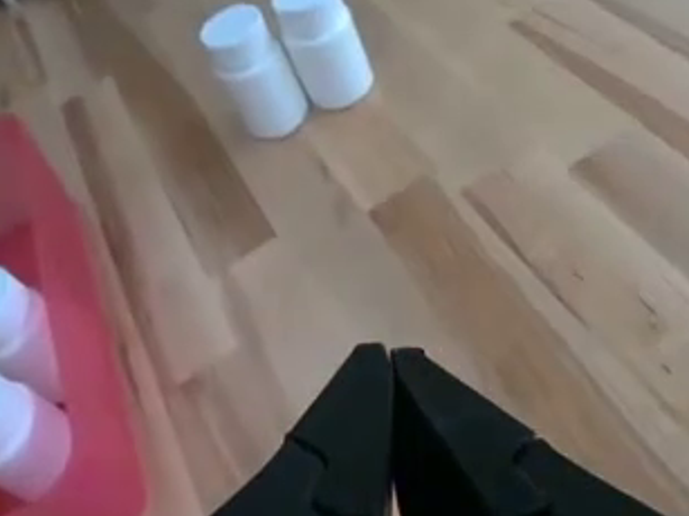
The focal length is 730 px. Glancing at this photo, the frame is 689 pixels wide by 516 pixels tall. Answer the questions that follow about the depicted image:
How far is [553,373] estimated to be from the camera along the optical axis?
29.4 centimetres

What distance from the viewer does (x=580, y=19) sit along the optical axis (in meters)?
0.407

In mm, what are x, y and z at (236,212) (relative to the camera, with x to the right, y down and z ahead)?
(-60, -26, 404)

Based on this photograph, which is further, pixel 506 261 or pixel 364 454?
pixel 506 261

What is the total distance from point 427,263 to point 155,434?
0.489 feet

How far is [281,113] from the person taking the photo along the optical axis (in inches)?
16.40

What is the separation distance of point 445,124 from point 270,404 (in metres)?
0.176

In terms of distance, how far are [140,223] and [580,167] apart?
0.805 ft

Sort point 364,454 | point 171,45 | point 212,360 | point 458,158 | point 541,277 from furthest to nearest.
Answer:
point 171,45 → point 458,158 → point 212,360 → point 541,277 → point 364,454

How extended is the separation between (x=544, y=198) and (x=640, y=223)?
1.76 inches

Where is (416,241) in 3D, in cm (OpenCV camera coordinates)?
(3.5, -0.8, 35.3)

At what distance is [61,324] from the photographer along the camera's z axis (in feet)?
1.063

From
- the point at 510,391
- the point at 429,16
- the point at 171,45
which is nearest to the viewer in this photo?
the point at 510,391

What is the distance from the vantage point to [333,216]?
37.8 centimetres

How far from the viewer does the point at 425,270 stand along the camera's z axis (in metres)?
0.342

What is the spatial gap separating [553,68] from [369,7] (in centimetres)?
14.3

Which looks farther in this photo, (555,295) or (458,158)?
(458,158)

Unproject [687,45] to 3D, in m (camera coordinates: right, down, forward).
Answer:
(0.175, -0.108, 0.370)

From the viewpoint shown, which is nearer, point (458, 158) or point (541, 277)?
point (541, 277)

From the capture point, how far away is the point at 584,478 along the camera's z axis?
0.218 feet

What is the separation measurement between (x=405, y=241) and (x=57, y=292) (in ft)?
0.551

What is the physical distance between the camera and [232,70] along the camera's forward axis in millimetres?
388

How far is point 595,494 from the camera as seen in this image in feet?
0.208
